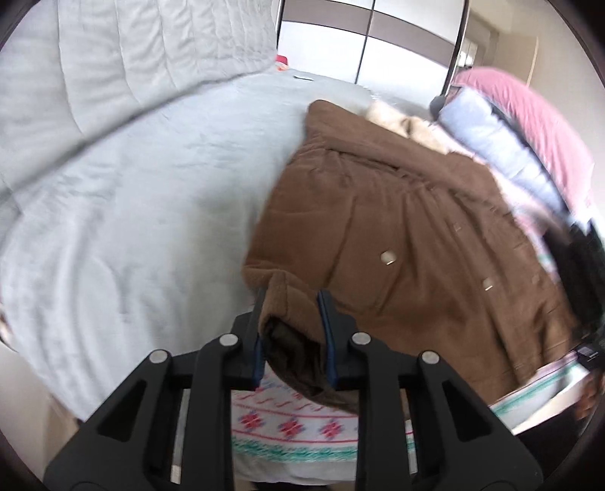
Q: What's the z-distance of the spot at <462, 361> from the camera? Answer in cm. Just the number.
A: 15.0
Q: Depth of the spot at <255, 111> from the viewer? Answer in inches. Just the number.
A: 20.0
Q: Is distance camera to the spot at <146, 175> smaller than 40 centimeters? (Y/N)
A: Y
